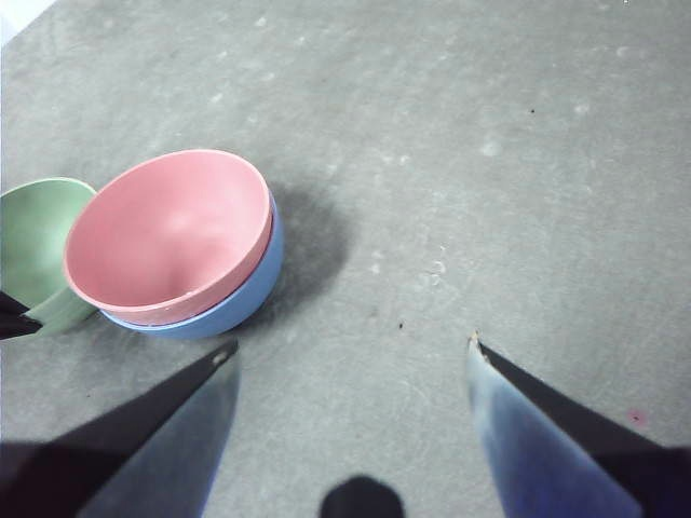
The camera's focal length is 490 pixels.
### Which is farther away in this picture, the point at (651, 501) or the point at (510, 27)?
Between the point at (651, 501) and the point at (510, 27), the one lying at greater depth is the point at (510, 27).

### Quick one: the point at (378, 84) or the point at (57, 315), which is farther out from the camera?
Depth comparison of the point at (57, 315) and the point at (378, 84): the farther is the point at (378, 84).

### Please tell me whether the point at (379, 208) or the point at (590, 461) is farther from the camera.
Between the point at (379, 208) and the point at (590, 461), the more distant from the lens is the point at (379, 208).

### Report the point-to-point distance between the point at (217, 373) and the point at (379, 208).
A string stretched from the point at (217, 373) to the point at (379, 208) would measure 331 millimetres.

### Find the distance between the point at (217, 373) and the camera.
The point at (217, 373) sits 108 millimetres from the camera.

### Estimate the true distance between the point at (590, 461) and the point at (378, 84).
distance from the point at (590, 461) to the point at (378, 84) is roughly 487 millimetres

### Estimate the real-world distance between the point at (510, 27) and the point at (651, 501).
Between the point at (510, 27) and the point at (651, 501), the distance is 541 millimetres.

